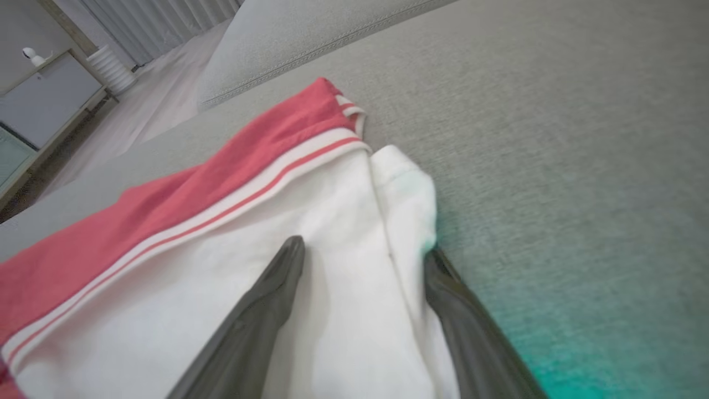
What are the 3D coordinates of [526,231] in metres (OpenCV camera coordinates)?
(0.056, 0.003, 0.088)

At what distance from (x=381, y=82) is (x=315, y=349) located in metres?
0.154

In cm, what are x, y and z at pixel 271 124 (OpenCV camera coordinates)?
(-5.1, -5.9, 16.4)

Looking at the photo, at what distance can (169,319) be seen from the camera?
117 millimetres

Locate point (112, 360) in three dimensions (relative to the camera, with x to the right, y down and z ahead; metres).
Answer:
(-0.107, 0.061, 0.116)

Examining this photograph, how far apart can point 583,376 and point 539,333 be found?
0.042 ft

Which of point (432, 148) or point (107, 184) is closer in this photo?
point (432, 148)

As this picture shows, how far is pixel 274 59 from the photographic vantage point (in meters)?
0.408

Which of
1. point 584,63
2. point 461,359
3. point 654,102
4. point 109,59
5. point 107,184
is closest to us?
point 461,359

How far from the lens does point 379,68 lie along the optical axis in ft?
0.594

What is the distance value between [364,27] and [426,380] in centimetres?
43.9

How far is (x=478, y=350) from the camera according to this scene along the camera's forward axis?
6.4 centimetres

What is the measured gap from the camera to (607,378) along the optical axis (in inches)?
2.46

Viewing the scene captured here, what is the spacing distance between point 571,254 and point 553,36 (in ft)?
0.444

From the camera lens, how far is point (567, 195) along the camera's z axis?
3.57 inches

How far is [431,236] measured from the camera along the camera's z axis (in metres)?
0.093

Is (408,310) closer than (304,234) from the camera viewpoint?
Yes

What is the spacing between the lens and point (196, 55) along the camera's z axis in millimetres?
2261

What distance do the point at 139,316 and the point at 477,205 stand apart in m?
0.155

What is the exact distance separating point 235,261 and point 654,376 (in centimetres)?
13.9

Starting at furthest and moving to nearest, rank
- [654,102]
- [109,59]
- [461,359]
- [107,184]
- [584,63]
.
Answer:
[109,59], [107,184], [584,63], [654,102], [461,359]

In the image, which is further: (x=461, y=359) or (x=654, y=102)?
(x=654, y=102)

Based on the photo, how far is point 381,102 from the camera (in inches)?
6.15
